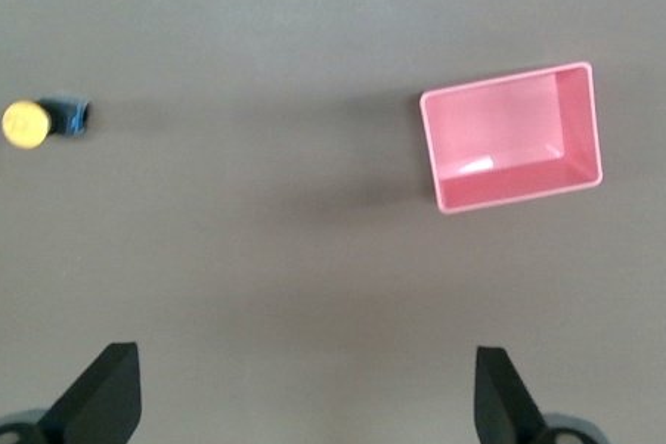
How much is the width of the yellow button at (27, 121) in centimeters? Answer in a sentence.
The real width of the yellow button at (27, 121) is roughly 4.0 centimeters.
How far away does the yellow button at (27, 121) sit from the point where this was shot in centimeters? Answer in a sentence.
Seen from the camera, the yellow button at (27, 121) lies at a depth of 48.2 centimeters.
